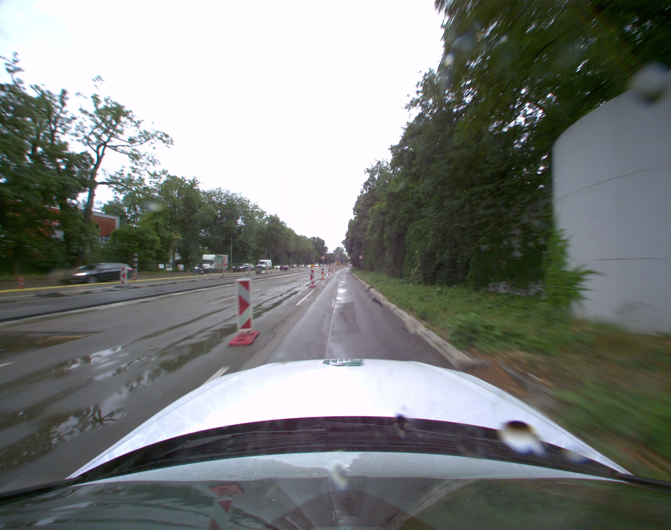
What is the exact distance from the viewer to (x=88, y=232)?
24251 millimetres

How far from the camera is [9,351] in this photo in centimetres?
459

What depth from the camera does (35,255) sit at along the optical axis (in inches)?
805

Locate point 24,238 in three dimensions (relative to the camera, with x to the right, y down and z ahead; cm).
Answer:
(-2284, -179, 1815)

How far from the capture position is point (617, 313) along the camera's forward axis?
15.4 feet

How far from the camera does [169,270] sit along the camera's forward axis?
3516cm

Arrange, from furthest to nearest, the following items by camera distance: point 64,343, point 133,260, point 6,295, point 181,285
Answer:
1. point 133,260
2. point 181,285
3. point 6,295
4. point 64,343

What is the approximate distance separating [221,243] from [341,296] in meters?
40.3

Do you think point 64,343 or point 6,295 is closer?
point 64,343

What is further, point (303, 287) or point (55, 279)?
point (55, 279)

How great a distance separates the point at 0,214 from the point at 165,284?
1340cm

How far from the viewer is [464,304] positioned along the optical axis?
7830mm

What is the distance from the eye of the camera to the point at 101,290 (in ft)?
44.1

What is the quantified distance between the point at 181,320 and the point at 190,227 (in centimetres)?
3974

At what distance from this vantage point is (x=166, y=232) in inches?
1371

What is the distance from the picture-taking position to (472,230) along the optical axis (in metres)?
12.1

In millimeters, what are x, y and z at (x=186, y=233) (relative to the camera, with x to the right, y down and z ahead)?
(-24943, -4739, 40594)

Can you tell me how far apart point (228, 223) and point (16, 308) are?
40.8 meters

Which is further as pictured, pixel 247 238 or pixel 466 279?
pixel 247 238

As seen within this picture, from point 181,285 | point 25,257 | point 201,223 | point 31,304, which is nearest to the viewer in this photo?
point 31,304

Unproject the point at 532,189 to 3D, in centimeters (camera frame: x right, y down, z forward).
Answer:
(690, -263, 898)

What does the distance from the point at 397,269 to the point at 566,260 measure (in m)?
16.6

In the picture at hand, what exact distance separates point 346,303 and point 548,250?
21.6 feet
